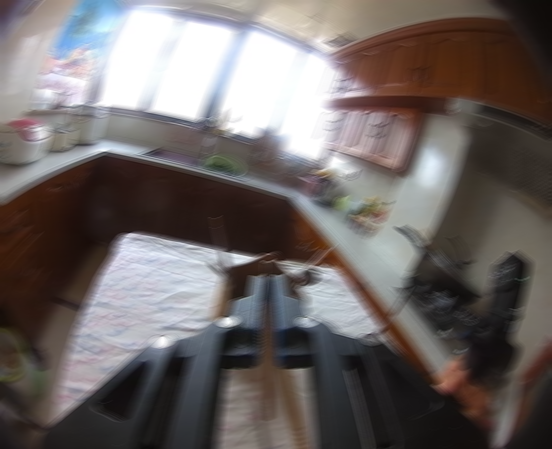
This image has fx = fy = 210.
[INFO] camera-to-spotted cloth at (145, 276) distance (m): 0.44
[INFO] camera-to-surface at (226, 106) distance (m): 1.81
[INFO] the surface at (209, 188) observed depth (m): 1.39
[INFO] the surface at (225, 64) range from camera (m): 1.60
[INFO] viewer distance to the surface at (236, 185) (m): 1.42
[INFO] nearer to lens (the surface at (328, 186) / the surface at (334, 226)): surface at (334, 226)
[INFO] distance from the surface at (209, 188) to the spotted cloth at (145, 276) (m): 1.03
